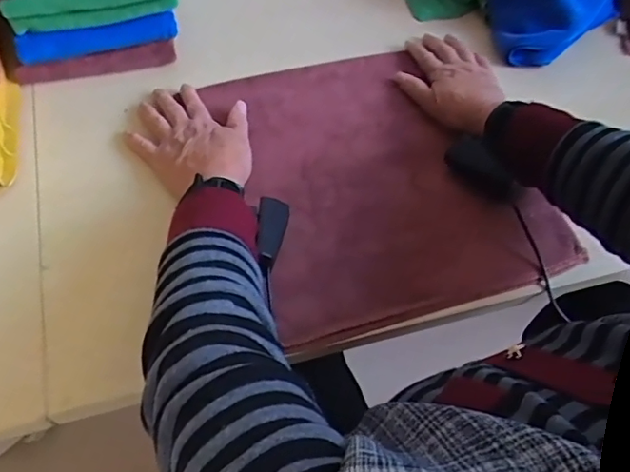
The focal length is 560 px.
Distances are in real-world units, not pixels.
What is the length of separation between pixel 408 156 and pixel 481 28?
27.0cm

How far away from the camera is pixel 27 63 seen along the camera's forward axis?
61.1 centimetres

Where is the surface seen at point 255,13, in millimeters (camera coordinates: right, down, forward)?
(-87, -326, 826)

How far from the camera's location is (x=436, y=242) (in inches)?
21.43

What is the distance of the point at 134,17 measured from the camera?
0.612 metres

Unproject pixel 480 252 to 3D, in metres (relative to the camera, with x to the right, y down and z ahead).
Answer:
(0.158, 0.016, 0.540)

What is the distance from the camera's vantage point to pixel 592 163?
0.465 m

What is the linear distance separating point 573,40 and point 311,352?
516 mm

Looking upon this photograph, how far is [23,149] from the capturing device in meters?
0.584

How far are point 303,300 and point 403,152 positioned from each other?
0.202 m

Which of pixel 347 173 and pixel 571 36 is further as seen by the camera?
pixel 571 36

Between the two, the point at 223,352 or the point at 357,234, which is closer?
the point at 223,352

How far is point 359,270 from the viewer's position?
1.686 ft

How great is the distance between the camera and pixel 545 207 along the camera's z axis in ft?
1.862

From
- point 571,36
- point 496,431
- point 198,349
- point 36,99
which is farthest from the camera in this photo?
point 571,36

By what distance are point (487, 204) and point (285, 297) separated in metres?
0.235

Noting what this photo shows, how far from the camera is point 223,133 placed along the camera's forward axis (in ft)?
1.833

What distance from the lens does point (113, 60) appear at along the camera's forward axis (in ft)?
2.082

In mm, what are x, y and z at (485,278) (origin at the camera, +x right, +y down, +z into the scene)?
(159, 39, 524)

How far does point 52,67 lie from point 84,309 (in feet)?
0.972

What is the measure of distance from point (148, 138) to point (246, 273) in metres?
0.256

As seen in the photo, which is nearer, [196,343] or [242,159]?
[196,343]

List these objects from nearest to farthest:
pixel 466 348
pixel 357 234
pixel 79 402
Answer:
pixel 79 402 → pixel 357 234 → pixel 466 348
